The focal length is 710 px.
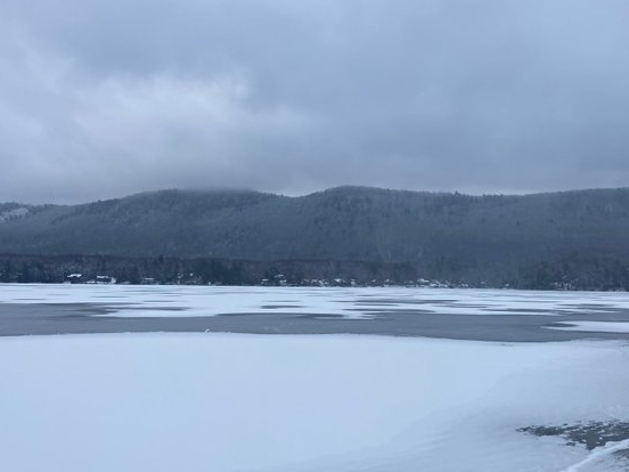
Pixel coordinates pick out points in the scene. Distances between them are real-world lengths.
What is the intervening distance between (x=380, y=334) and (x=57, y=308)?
1016 inches

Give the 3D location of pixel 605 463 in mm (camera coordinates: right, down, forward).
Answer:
(3502, 2738, 8222)

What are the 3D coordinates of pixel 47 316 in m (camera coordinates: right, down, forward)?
(-12.84, 3.89, 34.85)

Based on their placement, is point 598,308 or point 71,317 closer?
point 71,317

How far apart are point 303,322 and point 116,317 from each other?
9.18m

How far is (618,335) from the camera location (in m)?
25.3

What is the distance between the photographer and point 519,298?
247 ft

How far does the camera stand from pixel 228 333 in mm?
24057

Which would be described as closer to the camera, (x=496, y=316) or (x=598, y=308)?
(x=496, y=316)

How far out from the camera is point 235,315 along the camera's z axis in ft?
119

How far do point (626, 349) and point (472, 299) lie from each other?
50.0m

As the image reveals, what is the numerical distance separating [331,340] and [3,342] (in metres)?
9.27

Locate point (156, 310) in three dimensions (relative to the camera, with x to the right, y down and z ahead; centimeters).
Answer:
(-882, 420, 4015)

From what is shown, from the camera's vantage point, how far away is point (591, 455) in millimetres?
8613

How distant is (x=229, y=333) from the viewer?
79.0 ft

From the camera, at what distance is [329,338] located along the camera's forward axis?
22.5 meters

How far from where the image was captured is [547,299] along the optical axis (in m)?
71.1

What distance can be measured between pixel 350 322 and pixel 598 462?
76.2ft

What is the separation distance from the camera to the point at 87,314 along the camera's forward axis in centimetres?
3674

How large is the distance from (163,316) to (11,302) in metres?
22.0
